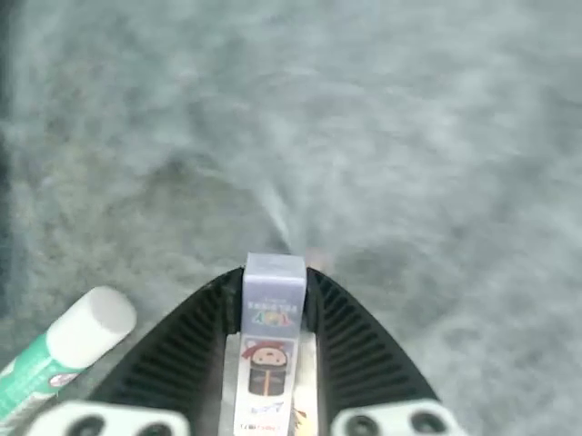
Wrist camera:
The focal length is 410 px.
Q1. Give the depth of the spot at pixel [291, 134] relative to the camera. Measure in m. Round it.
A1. The spot at pixel [291, 134] sits about 0.13 m away.

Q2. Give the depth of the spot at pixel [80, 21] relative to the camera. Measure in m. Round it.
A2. The spot at pixel [80, 21] sits about 0.12 m away.

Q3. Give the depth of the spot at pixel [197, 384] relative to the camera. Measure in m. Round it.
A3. The spot at pixel [197, 384] sits about 0.09 m away.

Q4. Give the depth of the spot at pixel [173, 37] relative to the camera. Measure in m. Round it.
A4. The spot at pixel [173, 37] sits about 0.12 m away.

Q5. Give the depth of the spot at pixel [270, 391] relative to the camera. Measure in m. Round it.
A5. The spot at pixel [270, 391] sits about 0.13 m away.

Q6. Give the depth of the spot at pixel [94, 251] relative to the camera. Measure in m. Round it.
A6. The spot at pixel [94, 251] sits about 0.14 m away.

